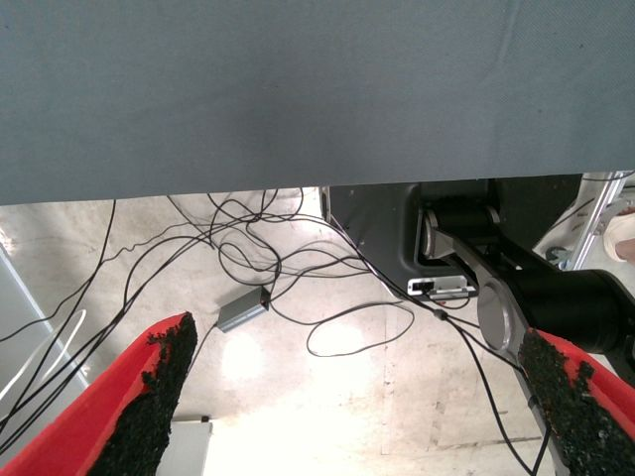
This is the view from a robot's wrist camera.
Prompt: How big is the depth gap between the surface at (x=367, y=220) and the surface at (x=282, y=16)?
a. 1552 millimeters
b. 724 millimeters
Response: b. 724 millimeters

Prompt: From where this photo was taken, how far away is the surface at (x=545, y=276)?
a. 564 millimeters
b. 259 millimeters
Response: a. 564 millimeters

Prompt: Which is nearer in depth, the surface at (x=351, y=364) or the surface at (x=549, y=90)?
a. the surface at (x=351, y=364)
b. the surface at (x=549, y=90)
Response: b. the surface at (x=549, y=90)

